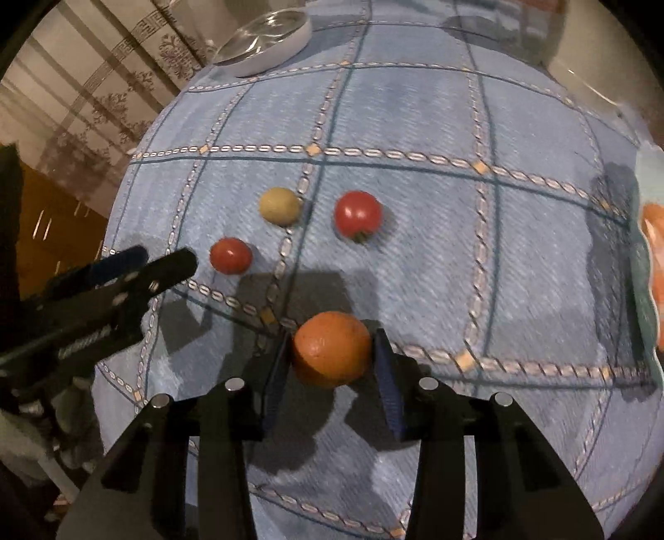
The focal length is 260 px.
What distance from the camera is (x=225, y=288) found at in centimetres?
18.0

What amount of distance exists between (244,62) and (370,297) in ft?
1.05

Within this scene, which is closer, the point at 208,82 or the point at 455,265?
the point at 455,265

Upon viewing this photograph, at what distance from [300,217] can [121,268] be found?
0.488ft

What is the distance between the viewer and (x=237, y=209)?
0.632ft

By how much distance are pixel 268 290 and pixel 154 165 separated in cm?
23.3

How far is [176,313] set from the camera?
190 mm

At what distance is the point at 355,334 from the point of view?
11.1cm

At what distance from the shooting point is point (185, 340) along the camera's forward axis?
0.18 meters

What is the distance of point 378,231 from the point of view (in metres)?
0.16

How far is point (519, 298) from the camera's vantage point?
123 millimetres

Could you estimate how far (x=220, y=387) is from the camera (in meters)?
0.07

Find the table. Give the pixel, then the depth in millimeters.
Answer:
(415, 125), 166 millimeters

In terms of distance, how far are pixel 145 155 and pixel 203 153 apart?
0.12 m

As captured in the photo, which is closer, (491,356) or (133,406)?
(491,356)

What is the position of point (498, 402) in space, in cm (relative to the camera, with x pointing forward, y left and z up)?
(6.3, -5.6, -4.4)

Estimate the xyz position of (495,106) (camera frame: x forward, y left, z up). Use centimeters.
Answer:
(14.9, -14.2, 14.1)

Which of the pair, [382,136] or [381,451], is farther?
[382,136]
